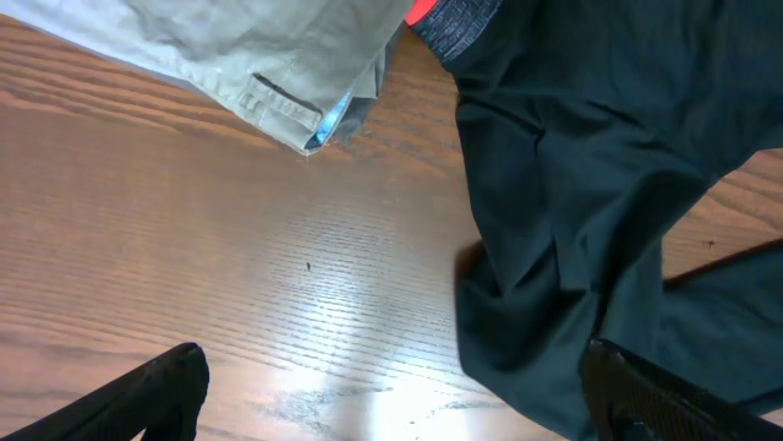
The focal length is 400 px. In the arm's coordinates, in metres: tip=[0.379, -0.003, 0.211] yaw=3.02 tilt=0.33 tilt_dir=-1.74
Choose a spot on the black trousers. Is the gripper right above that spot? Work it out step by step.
Black trousers: pixel (587, 184)
Where the gripper would land: (387, 228)
Offset right in the picture ≈ 0.152 m
Offset up in the picture ≈ 0.037 m
Picture right, in the arm's axes = (cos(yaw), sin(yaw)) = (cos(3.02), sin(3.02)) = (-0.993, 0.121)
Picture up, in the arm's axes = (-sin(yaw), cos(yaw)) = (-0.121, -0.993)
Move = offset right × picture right + offset up × picture up = 0.152 × (-0.993, 0.121) + 0.037 × (-0.121, -0.993) = (-0.155, -0.018) m
New position = tip + move = (0.379, -0.003) + (-0.155, -0.018) = (0.224, -0.021) m
Length of the move = √((-0.155)² + (-0.018)²) = 0.156 m
Lined up (within 0.02 m)? 0.156 ≥ 0.02, so no
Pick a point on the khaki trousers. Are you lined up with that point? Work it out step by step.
Khaki trousers: pixel (222, 50)
Where the gripper would land: (387, 228)
Offset right in the picture ≈ -0.100 m
Offset up in the picture ≈ 0.114 m
Picture right, in the arm's axes = (cos(yaw), sin(yaw)) = (cos(3.02), sin(3.02)) = (-0.993, 0.121)
Picture up, in the arm's axes = (-sin(yaw), cos(yaw)) = (-0.121, -0.993)
Move = offset right × picture right + offset up × picture up = -0.100 × (-0.993, 0.121) + 0.114 × (-0.121, -0.993) = (0.086, -0.125) m
New position = tip + move = (0.379, -0.003) + (0.086, -0.125) = (0.465, -0.128) m
Length of the move = √(0.086² + (-0.125)²) = 0.152 m
Lined up (within 0.02 m)? 0.152 ≥ 0.02, so no
